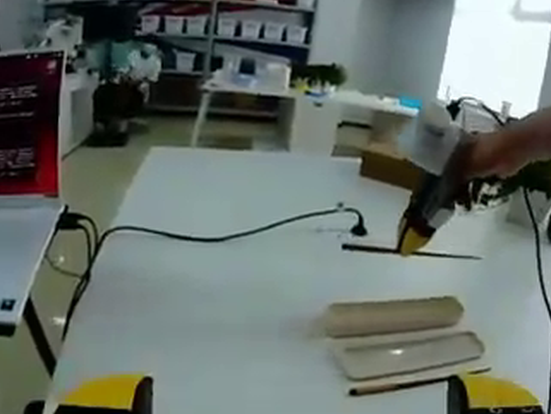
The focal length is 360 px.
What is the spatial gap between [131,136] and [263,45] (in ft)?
8.07

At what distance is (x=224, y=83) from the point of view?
3.28 metres

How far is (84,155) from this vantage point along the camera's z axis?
3.40m

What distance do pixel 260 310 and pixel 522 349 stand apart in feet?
1.45

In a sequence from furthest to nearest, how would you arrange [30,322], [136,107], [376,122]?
1. [136,107]
2. [376,122]
3. [30,322]

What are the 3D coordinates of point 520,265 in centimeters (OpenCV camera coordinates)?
(59.5, 14.2, 73.2)

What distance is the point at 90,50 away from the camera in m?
3.54

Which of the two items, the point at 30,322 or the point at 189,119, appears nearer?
the point at 30,322

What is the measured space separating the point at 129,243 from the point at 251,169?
0.53 meters

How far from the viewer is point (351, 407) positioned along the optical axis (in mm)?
379

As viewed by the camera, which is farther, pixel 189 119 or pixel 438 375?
pixel 189 119

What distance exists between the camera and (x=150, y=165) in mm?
1045

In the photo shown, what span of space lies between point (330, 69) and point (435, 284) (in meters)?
3.16

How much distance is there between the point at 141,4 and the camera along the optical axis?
16.390ft

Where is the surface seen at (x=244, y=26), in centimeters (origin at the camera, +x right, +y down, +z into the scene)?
(-52.4, -272.4, 503.1)

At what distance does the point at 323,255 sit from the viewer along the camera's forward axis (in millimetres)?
700

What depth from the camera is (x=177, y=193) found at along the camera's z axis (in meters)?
0.89

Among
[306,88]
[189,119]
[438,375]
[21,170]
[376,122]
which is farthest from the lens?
[189,119]

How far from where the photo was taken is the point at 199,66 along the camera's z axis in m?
5.21

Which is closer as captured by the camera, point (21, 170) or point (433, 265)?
point (21, 170)

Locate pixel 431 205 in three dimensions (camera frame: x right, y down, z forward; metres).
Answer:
(0.190, -0.003, 0.414)

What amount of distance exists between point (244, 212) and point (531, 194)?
855mm

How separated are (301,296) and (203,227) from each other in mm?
275
